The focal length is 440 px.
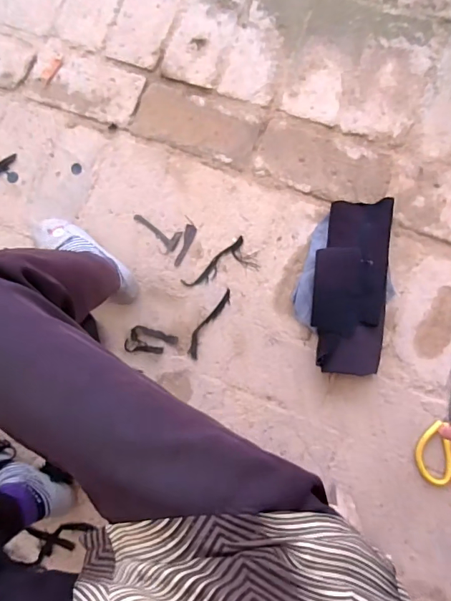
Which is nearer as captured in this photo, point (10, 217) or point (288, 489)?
point (288, 489)

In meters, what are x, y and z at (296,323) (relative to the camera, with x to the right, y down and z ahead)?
(0.124, 0.040, 0.770)

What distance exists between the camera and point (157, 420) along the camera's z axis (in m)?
0.358

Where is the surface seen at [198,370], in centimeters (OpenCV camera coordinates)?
(-4.8, 12.7, 78.8)

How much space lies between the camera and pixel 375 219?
2.326ft

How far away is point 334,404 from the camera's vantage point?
75.1 centimetres

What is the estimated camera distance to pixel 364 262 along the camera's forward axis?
0.706 metres

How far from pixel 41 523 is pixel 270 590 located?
67.1 cm

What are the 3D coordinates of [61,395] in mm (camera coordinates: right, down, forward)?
(-131, 76, 350)

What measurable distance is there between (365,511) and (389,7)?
34.64 inches

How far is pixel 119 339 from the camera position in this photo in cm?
80.7

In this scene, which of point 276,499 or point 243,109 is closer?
point 276,499

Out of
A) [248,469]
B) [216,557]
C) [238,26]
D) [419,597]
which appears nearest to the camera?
[216,557]

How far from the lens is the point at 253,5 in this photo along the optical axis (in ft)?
2.652

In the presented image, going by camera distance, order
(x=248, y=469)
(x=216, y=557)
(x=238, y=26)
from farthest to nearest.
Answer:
(x=238, y=26)
(x=248, y=469)
(x=216, y=557)

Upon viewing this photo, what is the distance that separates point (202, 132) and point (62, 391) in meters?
0.602

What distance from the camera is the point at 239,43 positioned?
80.6 centimetres

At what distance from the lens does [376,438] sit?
0.742 meters

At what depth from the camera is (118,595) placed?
0.314 m

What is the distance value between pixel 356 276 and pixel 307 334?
0.434 feet

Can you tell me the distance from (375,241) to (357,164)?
0.153m

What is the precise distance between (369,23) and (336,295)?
0.498 m
